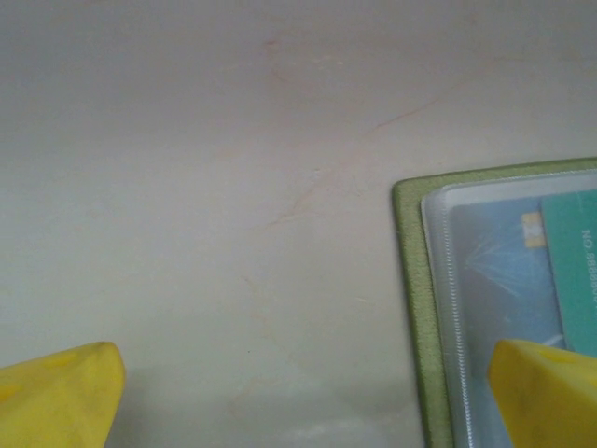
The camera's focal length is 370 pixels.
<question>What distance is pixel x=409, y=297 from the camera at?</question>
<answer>That's 0.119 metres.</answer>
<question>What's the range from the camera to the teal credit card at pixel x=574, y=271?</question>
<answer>0.112 metres from the camera.</answer>
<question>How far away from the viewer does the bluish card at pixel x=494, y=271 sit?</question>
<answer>That's 0.111 metres.</answer>
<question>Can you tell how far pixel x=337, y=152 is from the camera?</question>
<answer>It's roughly 0.121 metres from the lens.</answer>
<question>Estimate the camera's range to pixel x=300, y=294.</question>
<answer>Roughly 0.118 metres.</answer>
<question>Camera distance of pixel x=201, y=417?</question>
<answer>Somewhere near 0.113 metres.</answer>
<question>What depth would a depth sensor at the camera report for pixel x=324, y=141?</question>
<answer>The depth is 0.121 metres.</answer>
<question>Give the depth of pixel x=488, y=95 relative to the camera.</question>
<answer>Close to 0.126 metres.</answer>
